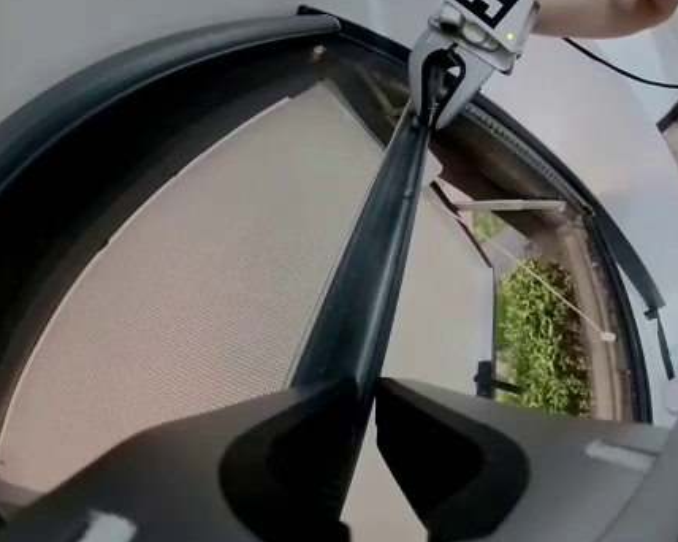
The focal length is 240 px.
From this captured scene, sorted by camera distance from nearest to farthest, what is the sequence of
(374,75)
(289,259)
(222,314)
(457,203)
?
(222,314), (289,259), (374,75), (457,203)

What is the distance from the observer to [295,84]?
37.4cm

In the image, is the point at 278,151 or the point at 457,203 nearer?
the point at 278,151

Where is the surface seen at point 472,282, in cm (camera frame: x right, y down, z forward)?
(39.9, 3.8, 64.9)

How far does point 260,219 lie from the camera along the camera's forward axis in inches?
11.73

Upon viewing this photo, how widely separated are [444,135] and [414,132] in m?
0.361

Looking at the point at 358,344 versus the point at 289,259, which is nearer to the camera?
the point at 358,344

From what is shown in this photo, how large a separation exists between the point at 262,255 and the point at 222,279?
0.056m

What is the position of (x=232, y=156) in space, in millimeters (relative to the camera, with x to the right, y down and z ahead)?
(-146, -152, 292)

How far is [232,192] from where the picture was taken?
0.282 m

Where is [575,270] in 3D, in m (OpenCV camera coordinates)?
(0.617, 0.003, 0.455)

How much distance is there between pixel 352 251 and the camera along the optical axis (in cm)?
13.5

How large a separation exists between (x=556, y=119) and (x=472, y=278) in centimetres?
48.8

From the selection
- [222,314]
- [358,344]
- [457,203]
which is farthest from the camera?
[457,203]

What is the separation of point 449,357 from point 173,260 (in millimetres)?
527

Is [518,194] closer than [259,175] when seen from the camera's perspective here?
No

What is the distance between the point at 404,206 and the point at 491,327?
649 mm

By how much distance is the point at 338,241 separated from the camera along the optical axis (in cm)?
36.8

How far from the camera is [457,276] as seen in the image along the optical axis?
0.589 m

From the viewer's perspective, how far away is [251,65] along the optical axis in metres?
0.236

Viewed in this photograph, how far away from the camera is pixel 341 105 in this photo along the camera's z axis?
1.570 ft

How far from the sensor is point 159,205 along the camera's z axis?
0.225m

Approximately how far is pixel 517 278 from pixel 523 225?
15.636 ft
